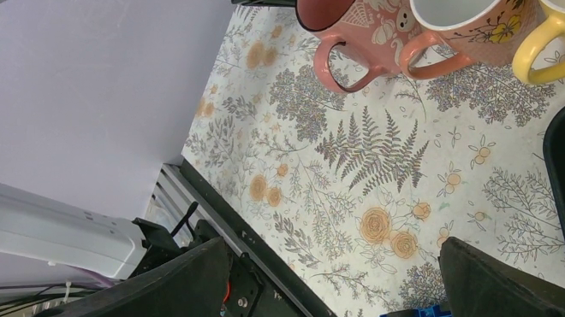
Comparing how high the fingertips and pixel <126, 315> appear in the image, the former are higher.
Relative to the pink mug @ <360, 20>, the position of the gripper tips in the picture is lower.
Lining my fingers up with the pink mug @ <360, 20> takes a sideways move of 1 inch to the right.
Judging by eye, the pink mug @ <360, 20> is 12 inches from the camera.
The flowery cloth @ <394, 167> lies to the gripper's right.
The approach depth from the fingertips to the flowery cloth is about 8 inches.
